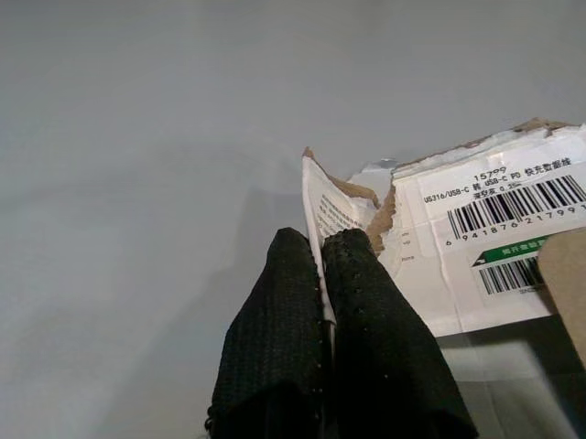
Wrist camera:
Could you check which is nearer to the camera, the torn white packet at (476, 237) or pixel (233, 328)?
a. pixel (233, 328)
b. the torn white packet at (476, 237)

a.

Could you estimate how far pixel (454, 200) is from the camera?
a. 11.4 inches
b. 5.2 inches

b.

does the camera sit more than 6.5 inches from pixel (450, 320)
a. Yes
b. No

b.

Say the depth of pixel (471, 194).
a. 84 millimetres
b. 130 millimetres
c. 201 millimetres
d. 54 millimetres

b.

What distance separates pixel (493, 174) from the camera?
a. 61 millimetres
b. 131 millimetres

b.

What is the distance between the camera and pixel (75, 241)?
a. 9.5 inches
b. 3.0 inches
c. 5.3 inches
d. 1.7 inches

c.

